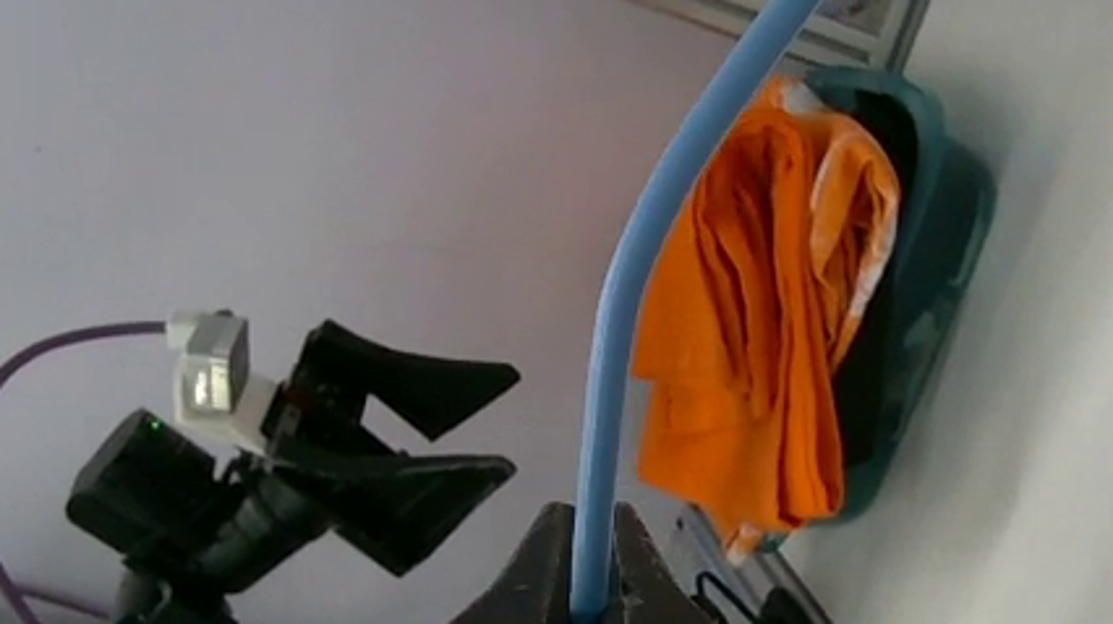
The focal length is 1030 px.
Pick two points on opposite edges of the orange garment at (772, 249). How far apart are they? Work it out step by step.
Physical span ≈ 33.3 cm
Edges: (718, 527), (804, 89)
Apparent span = √((804 − 718)² + (527 − 89)²) = 446 px
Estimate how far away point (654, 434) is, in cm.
88.3
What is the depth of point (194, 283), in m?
0.832
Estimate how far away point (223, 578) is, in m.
0.589
